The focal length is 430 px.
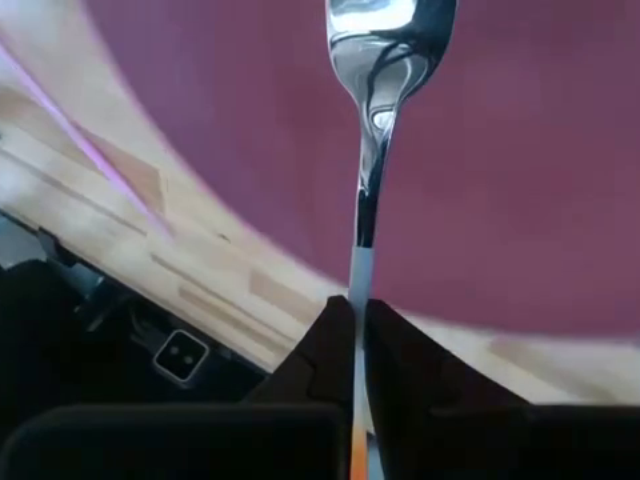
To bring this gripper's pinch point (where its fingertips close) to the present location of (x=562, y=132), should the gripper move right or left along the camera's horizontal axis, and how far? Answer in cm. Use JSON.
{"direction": "right", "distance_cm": 6.6}

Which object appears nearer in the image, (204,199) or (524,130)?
(524,130)

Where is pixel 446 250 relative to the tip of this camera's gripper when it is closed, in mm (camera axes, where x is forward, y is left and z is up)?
(94, -49, 15)

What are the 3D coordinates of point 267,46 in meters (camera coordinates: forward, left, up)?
(0.178, 0.022, 0.080)

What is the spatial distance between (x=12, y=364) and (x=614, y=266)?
63.5 cm

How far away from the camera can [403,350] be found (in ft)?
0.25

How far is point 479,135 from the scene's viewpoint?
0.499 ft

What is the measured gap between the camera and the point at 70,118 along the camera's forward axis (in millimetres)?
318

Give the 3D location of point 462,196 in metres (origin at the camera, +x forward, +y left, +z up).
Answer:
(0.176, -0.058, 0.018)

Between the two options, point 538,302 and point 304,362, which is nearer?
point 304,362

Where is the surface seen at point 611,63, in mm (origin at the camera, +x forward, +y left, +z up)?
(117, -79, 48)

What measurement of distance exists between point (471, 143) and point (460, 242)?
0.05 m

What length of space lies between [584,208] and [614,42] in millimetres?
57

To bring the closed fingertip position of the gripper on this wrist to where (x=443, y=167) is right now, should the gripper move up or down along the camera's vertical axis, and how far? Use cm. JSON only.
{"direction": "up", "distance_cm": 4.8}

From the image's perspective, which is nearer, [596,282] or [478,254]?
[596,282]

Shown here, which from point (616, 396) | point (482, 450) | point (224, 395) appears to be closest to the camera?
point (482, 450)

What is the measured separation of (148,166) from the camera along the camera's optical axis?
0.30 m

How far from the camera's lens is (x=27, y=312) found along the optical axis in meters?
0.57

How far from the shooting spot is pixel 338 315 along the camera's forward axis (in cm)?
9.4

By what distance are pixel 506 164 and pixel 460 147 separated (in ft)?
0.06

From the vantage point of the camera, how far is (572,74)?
0.406 feet

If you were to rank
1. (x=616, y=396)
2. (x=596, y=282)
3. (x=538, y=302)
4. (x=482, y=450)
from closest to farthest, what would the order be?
(x=482, y=450)
(x=596, y=282)
(x=538, y=302)
(x=616, y=396)

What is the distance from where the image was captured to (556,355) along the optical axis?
21.9 cm

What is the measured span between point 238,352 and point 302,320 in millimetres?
153

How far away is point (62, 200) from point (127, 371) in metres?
0.20

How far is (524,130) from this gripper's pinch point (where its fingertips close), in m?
0.09

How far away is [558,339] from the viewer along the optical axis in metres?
0.21
